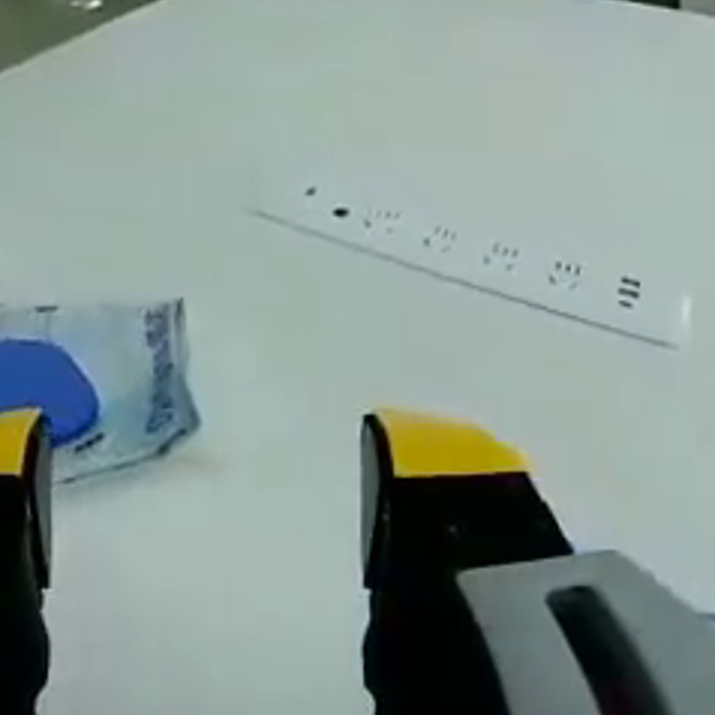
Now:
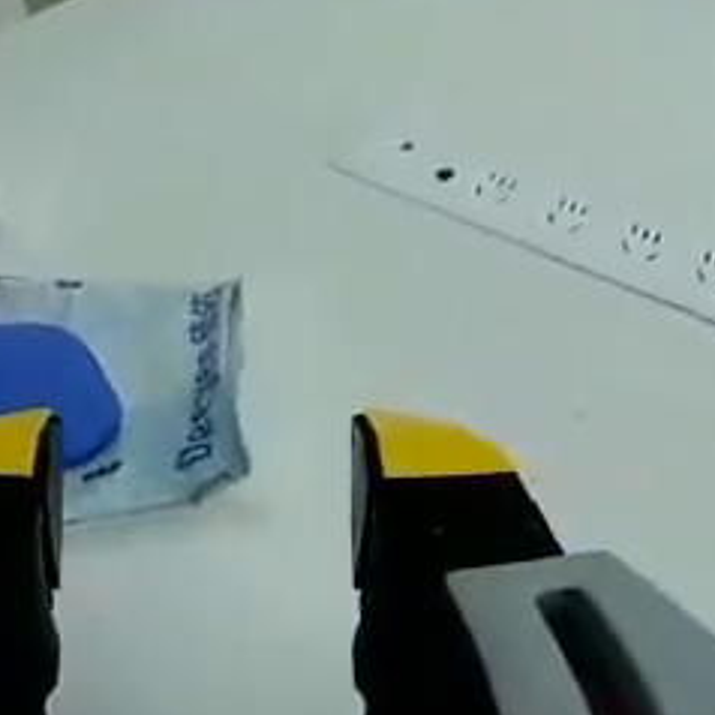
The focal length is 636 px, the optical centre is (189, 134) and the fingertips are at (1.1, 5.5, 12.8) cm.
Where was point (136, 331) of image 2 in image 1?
[104, 339]
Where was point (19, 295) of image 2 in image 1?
[6, 319]
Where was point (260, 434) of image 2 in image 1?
[206, 409]
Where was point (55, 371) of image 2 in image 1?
[42, 375]
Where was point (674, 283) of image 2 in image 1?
[530, 287]
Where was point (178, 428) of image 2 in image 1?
[144, 409]
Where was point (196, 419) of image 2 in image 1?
[157, 399]
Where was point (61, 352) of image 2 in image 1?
[46, 360]
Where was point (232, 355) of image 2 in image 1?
[181, 351]
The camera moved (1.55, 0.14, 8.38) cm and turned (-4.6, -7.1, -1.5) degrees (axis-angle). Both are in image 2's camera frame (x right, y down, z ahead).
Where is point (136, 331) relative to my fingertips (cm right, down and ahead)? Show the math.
In image 1: (104, 339)
Lens distortion: too large to triangulate
Depth by eye ≈ 25.9 cm
Right of the camera ≈ -2.2 cm
Down from the camera ≈ 8.4 cm
From the fingertips = (right, down, depth) − fingertips = (-2.2, 8.4, 25.9) − (1.1, 5.5, 12.8) = (-3.3, 2.9, 13.1) cm
Would closing now pinch that exact spot? no
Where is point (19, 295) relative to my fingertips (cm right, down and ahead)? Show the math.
In image 1: (6, 319)
Lens distortion: too large to triangulate
Depth by eye ≈ 28.4 cm
Right of the camera ≈ -8.0 cm
Down from the camera ≈ 7.6 cm
From the fingertips = (right, down, depth) − fingertips = (-8.0, 7.6, 28.4) − (1.1, 5.5, 12.8) = (-9.1, 2.1, 15.6) cm
Would closing now pinch that exact spot? no
